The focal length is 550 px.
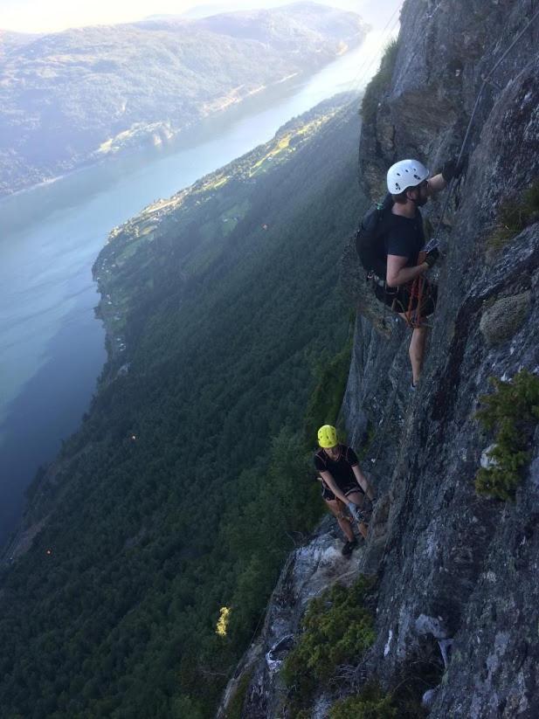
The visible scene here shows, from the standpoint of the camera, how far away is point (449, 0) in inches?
498

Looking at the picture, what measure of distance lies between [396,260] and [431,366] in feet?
5.63

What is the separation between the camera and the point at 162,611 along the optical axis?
167 feet

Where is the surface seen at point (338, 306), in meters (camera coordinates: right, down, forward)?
(9.10, -7.03, 72.31)

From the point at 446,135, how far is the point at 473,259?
6.67 metres

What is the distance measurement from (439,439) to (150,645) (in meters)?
46.0

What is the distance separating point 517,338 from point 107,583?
226 ft

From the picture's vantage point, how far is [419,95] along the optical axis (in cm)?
1407

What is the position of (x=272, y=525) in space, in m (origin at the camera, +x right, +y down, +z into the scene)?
(0.18, 8.46, 27.95)

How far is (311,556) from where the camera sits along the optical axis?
13.0 metres

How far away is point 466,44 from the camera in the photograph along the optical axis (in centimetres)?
1240

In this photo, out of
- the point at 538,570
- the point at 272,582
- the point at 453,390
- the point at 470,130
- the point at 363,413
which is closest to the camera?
the point at 538,570

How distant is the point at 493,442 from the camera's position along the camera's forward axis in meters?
5.80

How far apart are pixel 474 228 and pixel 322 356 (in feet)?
159

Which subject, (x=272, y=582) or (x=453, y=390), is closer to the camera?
(x=453, y=390)

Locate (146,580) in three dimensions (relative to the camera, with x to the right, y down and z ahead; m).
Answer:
(-13.53, 24.28, 60.22)

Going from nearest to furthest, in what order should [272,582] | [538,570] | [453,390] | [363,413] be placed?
[538,570]
[453,390]
[363,413]
[272,582]

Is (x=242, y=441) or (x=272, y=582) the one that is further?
(x=242, y=441)

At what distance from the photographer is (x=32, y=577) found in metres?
78.6

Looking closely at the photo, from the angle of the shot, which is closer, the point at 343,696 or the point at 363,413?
the point at 343,696

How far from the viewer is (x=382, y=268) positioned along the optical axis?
29.6 ft

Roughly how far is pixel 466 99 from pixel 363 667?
11.9 metres

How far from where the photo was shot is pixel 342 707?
693 centimetres
